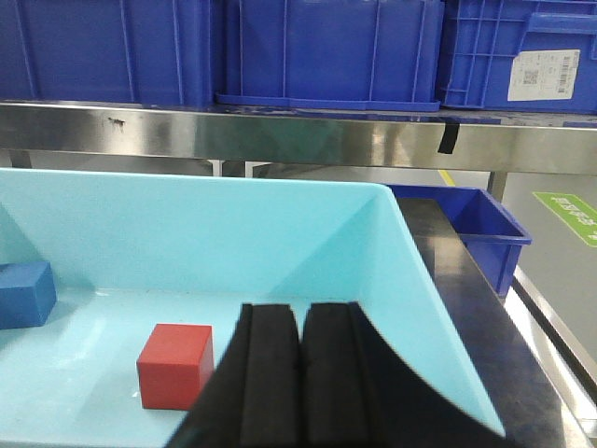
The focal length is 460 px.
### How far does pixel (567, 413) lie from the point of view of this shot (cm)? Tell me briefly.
The camera depth at pixel (567, 413) is 28.0 cm.

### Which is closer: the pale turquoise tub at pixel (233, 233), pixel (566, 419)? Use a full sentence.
The pale turquoise tub at pixel (233, 233) and pixel (566, 419) differ in depth, and the closer of them is pixel (566, 419).

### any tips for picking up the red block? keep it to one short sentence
Lower the open jaws straight down over it and grip two opposite sides, keeping clear of the tub walls.

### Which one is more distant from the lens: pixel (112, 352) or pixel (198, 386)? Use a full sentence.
Looking at pixel (112, 352) and pixel (198, 386), the one further back is pixel (112, 352).

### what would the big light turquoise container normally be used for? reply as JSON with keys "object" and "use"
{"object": "light turquoise container", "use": "holding or storing loose items"}

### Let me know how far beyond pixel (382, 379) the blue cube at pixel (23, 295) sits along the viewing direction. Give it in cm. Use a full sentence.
Depth-wise, the blue cube at pixel (23, 295) exceeds pixel (382, 379) by 23.9 cm.

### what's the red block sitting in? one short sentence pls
The red block is sitting inside the light turquoise tub.

